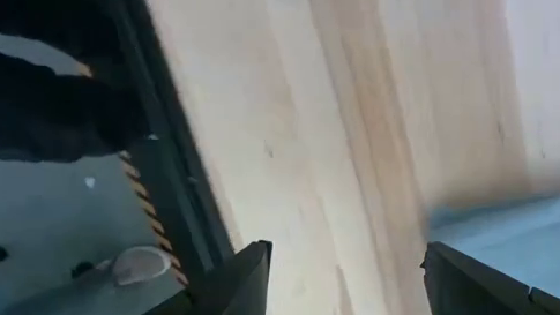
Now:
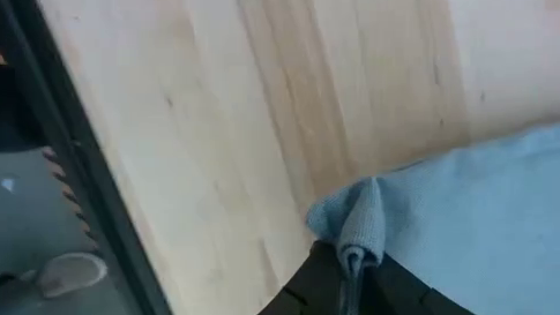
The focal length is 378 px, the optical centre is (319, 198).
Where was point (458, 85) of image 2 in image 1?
[520, 143]
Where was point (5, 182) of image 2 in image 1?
[87, 181]
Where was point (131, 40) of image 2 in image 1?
[241, 99]
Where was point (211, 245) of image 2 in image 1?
[295, 266]
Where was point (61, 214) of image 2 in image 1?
[133, 210]
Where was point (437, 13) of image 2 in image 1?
[503, 81]
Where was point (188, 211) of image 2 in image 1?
[277, 237]
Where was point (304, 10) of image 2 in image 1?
[386, 78]
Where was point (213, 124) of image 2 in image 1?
[303, 167]
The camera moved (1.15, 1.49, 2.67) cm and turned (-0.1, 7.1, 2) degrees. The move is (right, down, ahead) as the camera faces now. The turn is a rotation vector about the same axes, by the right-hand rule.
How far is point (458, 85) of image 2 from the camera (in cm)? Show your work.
Match in image 1: (520, 143)
Lens distortion: small
With the camera's turn undone = (520, 143) rotated by (0.1, -7.1, -2) degrees = (462, 140)
Disparity in y = 140 - 85 = 55 px
Pixels from centre = 140 - 198 = -58 px
Depth = (focal length · move down - pixels from centre · move ahead) / disparity = (378 · 1.49 - (-58) · 2.67) / 55 = (563.22 - (-154.86)) / 55 = 718.08 / 55 = 13.1 cm
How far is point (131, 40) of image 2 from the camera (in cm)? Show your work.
Match in image 1: (241, 99)
Lens distortion: small
With the camera's turn undone = (241, 99) rotated by (0.1, -7.1, -2) degrees = (187, 99)
Disparity in y = 99 - 40 = 59 px
Pixels from centre = 99 - 198 = -99 px
Depth = (focal length · move down - pixels from centre · move ahead) / disparity = (378 · 1.49 - (-99) · 2.67) / 59 = (563.22 - (-264.33)) / 59 = 827.55 / 59 = 14.0 cm
